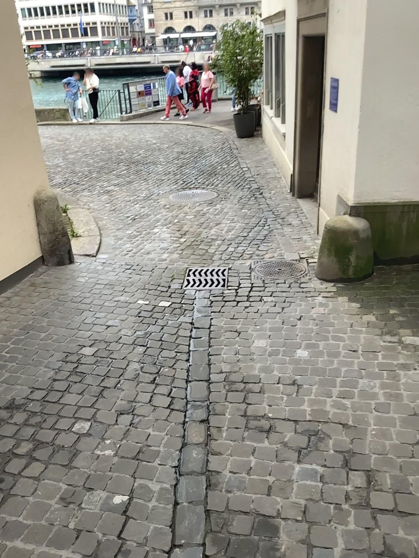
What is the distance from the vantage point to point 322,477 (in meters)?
2.07

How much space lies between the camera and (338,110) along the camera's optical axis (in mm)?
4480

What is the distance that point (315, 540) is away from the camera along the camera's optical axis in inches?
70.7

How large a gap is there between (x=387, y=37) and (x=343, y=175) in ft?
4.06

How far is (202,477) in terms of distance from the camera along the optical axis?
84.6 inches

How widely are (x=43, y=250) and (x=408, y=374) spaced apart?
3256mm

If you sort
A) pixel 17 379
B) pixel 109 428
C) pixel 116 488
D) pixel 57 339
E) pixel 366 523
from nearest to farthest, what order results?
1. pixel 366 523
2. pixel 116 488
3. pixel 109 428
4. pixel 17 379
5. pixel 57 339

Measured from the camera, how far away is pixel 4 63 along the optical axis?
3808 mm

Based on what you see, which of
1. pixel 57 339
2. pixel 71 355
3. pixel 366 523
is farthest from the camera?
pixel 57 339

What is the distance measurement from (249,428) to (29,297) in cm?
231

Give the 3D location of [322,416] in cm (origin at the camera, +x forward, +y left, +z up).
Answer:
(245, -55, -68)

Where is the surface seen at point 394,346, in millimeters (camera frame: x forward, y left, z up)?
(3022, -1121, -408)

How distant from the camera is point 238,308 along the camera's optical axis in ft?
12.3

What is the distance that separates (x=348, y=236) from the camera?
4.00 metres

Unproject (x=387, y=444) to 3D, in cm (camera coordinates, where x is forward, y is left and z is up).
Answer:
(222, -79, -74)

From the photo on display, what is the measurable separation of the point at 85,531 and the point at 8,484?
454 mm

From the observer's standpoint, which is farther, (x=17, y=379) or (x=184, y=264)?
(x=184, y=264)

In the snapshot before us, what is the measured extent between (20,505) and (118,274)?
2622mm

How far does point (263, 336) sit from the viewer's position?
3.29m

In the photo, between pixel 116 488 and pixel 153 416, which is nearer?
pixel 116 488

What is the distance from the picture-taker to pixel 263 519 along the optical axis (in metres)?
1.91

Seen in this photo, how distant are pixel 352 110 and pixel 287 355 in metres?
2.21

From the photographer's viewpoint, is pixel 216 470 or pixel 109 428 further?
pixel 109 428
